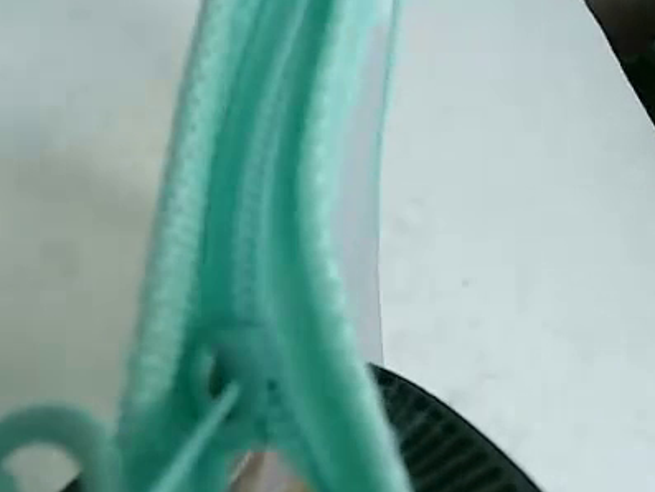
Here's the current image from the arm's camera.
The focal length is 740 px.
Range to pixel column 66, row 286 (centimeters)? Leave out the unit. 24.5
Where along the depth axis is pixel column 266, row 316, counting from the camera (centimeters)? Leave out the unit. 10.2
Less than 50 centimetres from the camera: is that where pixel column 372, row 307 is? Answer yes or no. Yes.
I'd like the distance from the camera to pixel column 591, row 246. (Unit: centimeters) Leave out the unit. 39.1
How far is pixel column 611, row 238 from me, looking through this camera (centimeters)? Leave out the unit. 40.2
